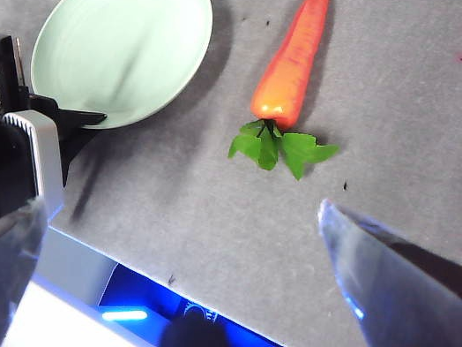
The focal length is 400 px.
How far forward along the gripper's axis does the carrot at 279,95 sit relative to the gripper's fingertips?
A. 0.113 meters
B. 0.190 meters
B
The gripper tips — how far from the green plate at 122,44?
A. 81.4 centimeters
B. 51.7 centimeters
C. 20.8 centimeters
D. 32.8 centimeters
D
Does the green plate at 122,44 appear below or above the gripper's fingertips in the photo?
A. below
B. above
B
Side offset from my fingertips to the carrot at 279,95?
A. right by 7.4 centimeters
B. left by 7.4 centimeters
A
